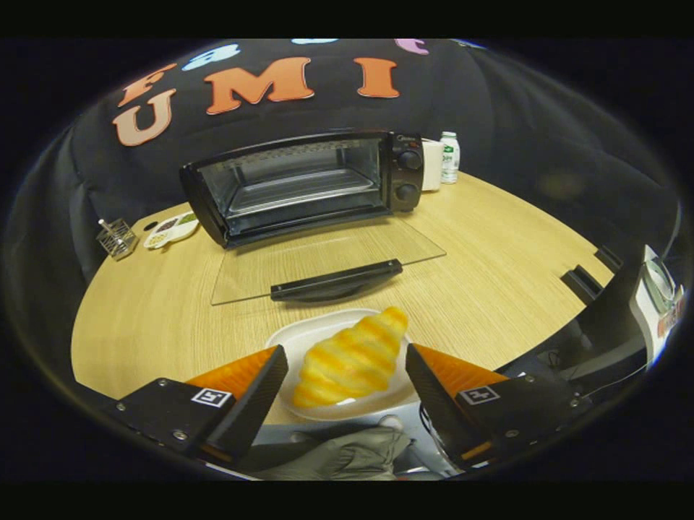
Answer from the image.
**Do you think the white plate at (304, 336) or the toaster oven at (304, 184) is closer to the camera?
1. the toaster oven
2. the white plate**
2.

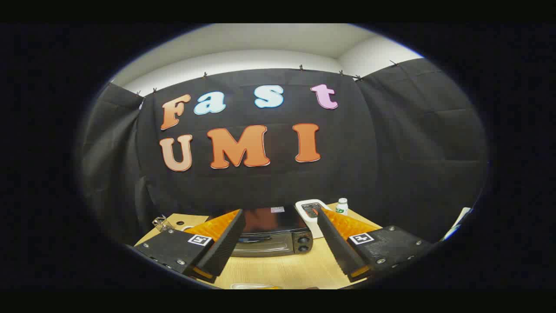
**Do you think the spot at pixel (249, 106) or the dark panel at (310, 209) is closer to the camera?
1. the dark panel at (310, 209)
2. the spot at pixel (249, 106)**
1.

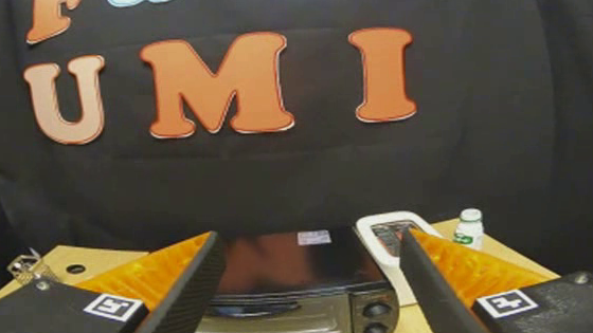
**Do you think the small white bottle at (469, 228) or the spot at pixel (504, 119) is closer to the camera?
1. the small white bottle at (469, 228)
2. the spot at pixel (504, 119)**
1.

